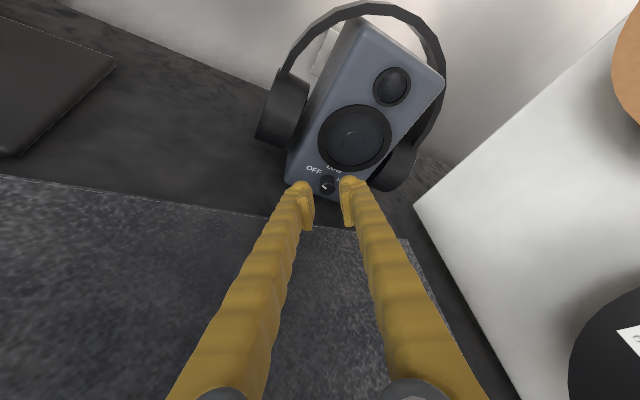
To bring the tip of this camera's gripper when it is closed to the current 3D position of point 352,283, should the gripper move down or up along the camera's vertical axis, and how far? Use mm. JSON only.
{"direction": "down", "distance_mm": 88}

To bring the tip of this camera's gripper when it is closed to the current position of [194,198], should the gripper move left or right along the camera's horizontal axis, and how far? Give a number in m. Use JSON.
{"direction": "left", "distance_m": 0.128}

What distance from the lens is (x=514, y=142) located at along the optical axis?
286 mm

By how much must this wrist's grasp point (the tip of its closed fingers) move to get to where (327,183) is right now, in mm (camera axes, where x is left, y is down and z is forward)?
(-2, -18, 35)

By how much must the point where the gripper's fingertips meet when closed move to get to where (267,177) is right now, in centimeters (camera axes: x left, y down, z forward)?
(7.3, -2.8, 5.7)

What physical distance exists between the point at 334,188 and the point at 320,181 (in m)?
0.019

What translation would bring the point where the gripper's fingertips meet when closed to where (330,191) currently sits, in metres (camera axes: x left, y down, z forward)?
(-0.006, -0.009, 0.043)

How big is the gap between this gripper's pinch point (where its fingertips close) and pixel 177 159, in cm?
16.3

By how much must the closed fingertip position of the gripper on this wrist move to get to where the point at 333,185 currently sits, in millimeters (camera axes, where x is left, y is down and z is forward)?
(-9, -16, 37)

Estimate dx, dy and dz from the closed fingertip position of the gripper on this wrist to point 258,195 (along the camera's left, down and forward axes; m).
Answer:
(0.077, -0.004, 0.030)

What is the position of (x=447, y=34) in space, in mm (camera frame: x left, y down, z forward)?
(-255, -330, 459)

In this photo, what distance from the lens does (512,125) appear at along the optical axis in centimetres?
29.2

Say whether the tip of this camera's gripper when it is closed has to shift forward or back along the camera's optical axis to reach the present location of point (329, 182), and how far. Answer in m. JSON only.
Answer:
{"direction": "forward", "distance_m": 0.036}

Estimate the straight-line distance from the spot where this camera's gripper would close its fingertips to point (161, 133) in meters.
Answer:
0.198

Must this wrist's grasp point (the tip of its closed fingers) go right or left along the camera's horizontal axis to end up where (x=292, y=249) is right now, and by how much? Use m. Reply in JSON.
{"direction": "left", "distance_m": 0.025}

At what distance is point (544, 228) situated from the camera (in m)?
0.246

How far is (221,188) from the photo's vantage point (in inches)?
9.64

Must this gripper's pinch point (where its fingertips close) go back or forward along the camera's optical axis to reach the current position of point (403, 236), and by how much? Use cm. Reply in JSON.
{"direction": "forward", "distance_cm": 11.3}

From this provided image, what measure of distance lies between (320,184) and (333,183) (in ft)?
0.051

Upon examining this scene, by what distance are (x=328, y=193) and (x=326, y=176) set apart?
0.068ft
